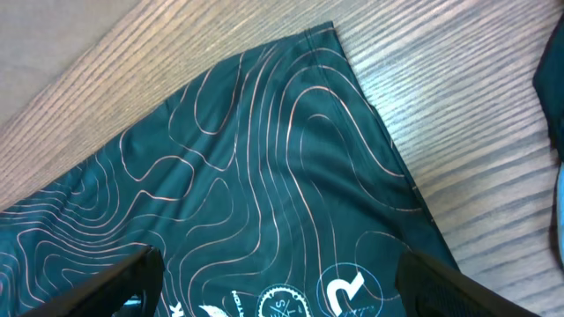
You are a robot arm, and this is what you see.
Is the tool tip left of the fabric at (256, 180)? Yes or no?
no
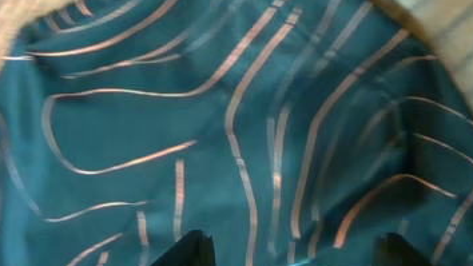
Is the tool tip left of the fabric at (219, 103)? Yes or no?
no
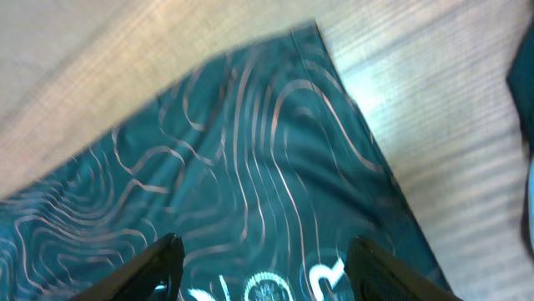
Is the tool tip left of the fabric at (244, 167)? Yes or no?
no
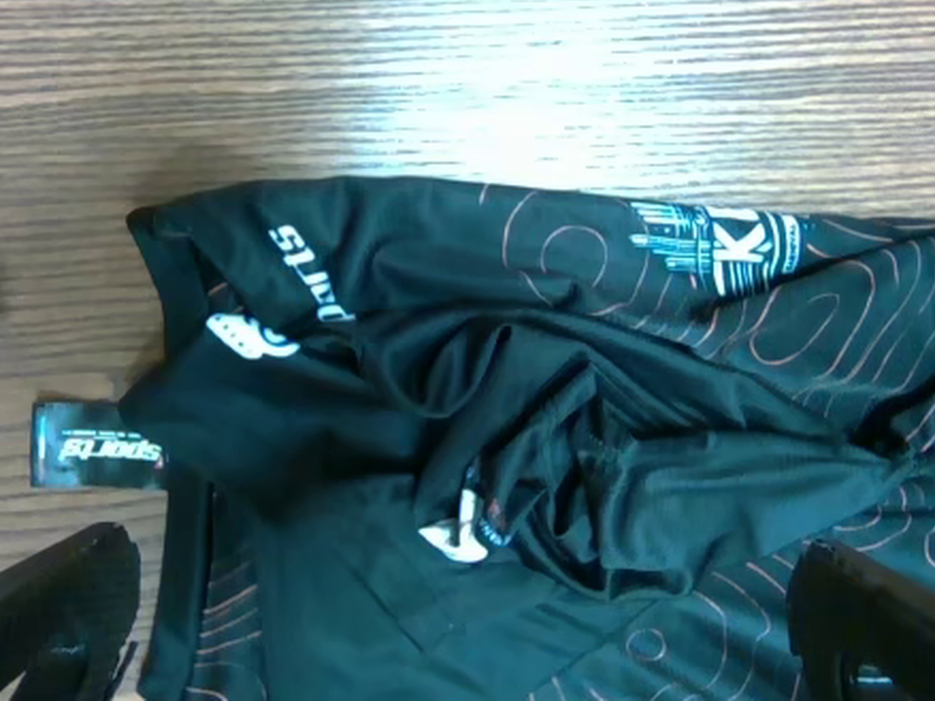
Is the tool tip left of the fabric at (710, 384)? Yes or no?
yes
